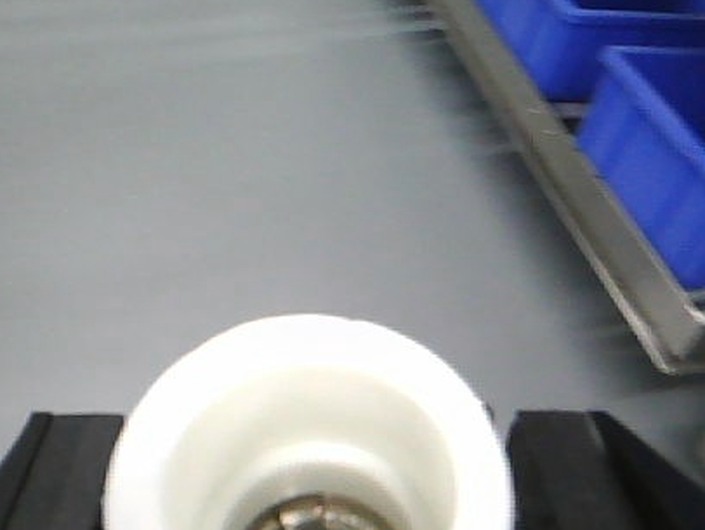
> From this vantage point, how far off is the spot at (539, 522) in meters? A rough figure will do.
0.1 m
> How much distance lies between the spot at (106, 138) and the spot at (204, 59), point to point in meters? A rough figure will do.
0.4 m
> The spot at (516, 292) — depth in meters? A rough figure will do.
1.6 m
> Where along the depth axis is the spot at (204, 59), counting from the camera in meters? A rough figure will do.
2.0 m
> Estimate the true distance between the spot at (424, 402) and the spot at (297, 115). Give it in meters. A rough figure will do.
1.8 m
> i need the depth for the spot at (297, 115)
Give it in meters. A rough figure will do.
1.9 m
